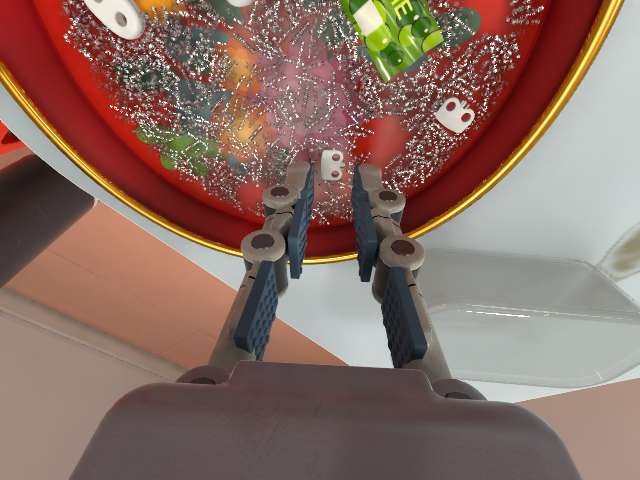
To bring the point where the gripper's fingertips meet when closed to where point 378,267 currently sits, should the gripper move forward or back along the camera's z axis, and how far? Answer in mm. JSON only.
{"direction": "back", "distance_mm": 38}

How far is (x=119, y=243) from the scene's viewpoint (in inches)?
47.25

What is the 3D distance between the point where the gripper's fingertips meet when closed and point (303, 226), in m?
0.033

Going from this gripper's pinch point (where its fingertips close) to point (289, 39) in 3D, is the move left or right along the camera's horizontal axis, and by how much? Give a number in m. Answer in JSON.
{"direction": "left", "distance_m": 0.020}

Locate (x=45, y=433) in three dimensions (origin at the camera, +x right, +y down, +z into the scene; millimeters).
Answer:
(-1265, 892, 1322)

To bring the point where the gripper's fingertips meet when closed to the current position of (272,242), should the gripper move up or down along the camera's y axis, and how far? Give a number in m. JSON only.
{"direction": "down", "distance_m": 0.020}

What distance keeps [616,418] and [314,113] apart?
80.68 inches

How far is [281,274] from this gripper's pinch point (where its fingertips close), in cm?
5.2

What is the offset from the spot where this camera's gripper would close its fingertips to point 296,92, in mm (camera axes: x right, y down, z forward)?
(-18, -55, 4)

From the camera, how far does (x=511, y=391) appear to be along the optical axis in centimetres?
36.2

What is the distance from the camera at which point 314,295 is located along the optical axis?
25.5 cm

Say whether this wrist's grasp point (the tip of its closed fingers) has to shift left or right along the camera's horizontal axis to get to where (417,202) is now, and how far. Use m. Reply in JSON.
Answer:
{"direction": "right", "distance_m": 0.053}

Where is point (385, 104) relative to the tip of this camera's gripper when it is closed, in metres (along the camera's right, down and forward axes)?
(0.027, -0.050, 0.007)

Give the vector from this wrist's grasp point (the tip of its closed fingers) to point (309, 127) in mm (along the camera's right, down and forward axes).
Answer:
(-12, -40, 12)

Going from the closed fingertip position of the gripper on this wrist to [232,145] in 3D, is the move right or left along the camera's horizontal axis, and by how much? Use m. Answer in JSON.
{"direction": "left", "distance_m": 0.055}

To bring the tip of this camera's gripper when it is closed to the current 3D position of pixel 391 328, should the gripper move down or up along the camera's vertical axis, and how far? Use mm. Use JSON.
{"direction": "down", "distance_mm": 47}

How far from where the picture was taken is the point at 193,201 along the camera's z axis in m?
0.187

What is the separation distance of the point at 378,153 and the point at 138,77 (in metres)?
0.126

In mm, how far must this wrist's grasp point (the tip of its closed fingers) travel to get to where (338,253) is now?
54

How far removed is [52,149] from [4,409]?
1825 mm
